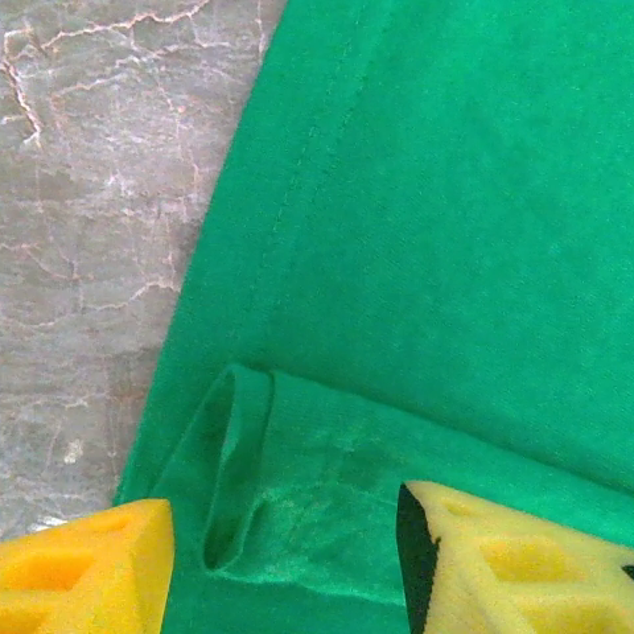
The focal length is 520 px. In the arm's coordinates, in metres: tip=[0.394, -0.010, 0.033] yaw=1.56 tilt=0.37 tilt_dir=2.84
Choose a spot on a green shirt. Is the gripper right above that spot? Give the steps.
Green shirt: pixel (469, 238)
Going straight down, the gripper lands at: (280, 491)
Gap right in the picture ≈ 0.041 m
Gap up in the picture ≈ 0.049 m
Picture right, in the arm's axes = (cos(yaw), sin(yaw)) = (cos(1.56), sin(1.56)) = (0.011, 1.000)
Picture up, in the arm's axes = (-sin(yaw), cos(yaw)) = (-1.000, 0.011)
Move = gap right × picture right + gap up × picture up = 0.041 × (0.011, 1.000) + 0.049 × (-1.000, 0.011) = (-0.049, 0.042) m
Target = tip + move = (0.394, -0.010) + (-0.049, 0.042) = (0.345, 0.032) m
Distance to move = √((-0.049)² + 0.042²) = 0.065 m
Lined up (within 0.02 m)? 0.065 ≥ 0.02, so no
